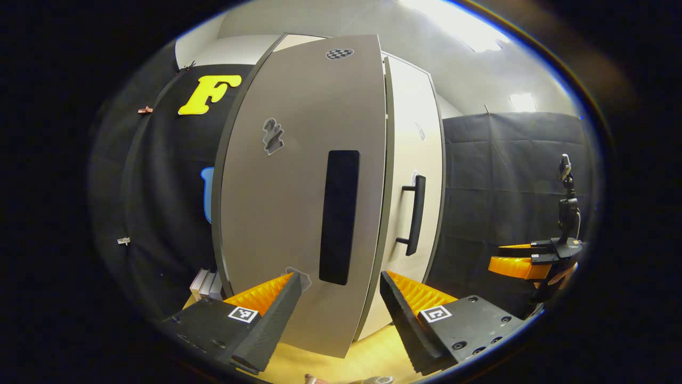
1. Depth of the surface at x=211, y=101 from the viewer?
~53.8 cm
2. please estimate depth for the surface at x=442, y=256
~98.0 cm
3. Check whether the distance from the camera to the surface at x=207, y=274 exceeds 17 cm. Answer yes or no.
yes
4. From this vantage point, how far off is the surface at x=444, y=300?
~7.5 cm
